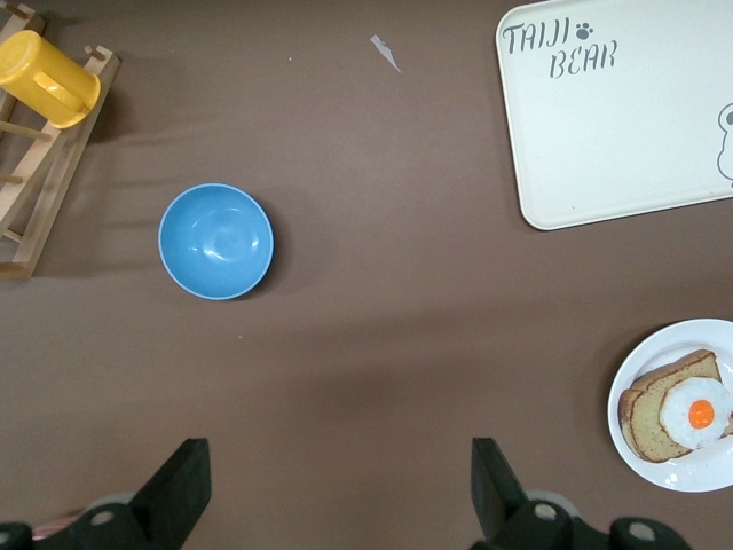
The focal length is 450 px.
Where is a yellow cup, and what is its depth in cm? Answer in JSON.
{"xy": [39, 75], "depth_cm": 44.9}
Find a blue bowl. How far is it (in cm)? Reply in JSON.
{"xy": [214, 235], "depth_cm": 55.1}
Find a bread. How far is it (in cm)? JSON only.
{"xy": [647, 438], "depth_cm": 52.1}
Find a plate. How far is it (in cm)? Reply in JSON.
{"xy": [703, 470], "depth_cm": 54.9}
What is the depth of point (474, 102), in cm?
53.8
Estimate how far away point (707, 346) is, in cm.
54.5
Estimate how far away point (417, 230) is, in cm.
55.4
